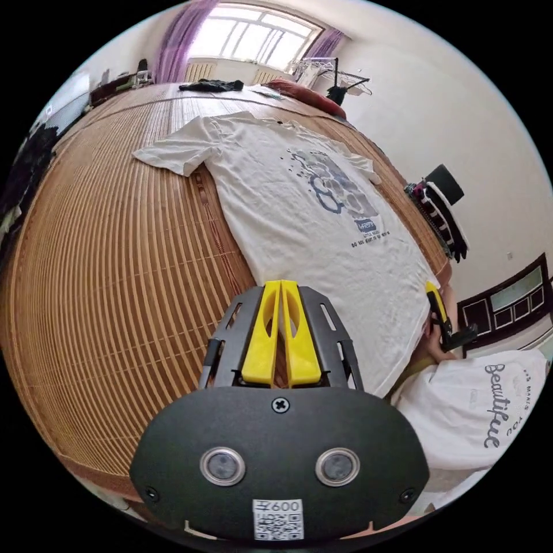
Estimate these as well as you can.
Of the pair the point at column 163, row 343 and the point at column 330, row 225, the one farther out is the point at column 330, row 225.
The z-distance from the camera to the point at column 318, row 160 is 44.0 centimeters.
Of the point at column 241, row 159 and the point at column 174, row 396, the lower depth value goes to the point at column 174, row 396.
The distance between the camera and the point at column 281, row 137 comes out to 42.3 centimeters.
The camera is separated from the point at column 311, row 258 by 26.5 centimeters.
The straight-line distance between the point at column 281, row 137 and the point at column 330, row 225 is 39.5 centimeters.
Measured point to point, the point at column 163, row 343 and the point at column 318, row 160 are 60.6 centimeters apart.
